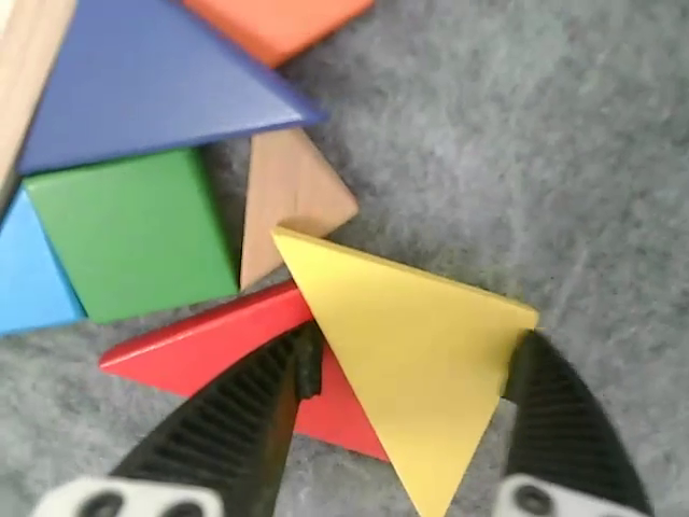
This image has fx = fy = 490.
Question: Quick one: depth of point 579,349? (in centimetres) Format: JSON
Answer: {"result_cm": 13.3}

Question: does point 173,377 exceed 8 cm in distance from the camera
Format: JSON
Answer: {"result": true}

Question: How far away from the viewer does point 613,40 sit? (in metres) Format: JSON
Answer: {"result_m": 0.103}

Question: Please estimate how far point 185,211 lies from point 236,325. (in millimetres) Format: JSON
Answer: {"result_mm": 32}

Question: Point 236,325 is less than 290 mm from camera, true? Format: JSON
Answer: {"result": true}

